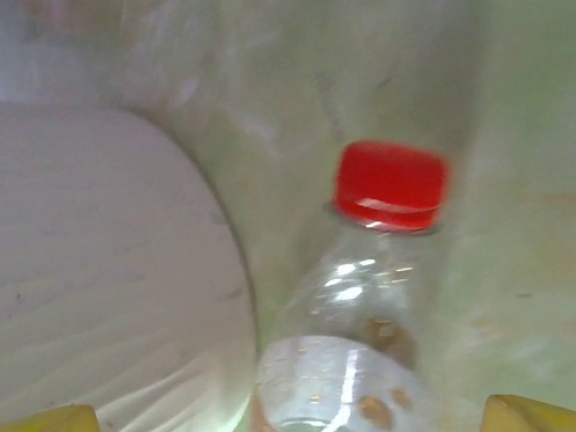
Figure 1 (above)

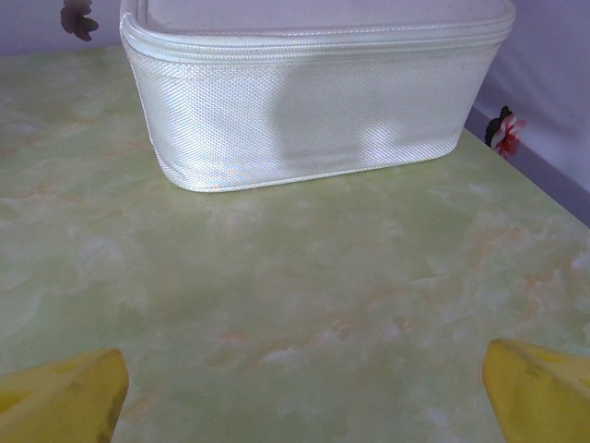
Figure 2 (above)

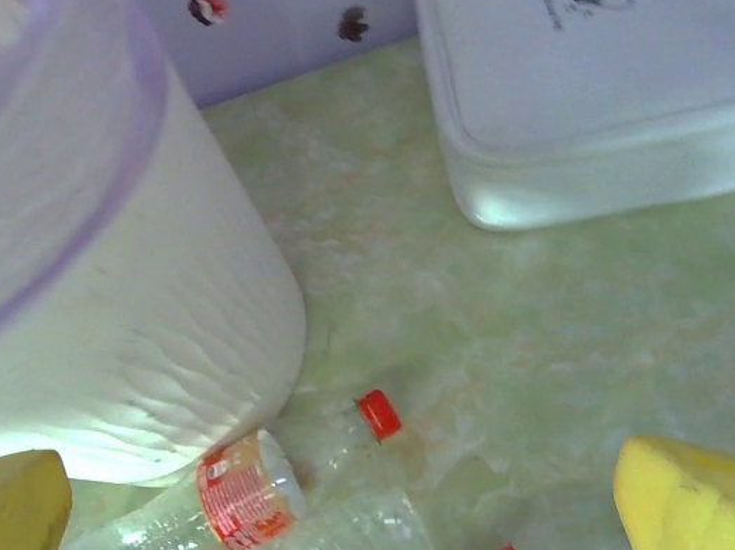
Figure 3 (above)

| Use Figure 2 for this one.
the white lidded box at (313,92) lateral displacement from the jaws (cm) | 0.7 right |
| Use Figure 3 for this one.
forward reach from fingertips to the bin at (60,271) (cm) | 10.3 |
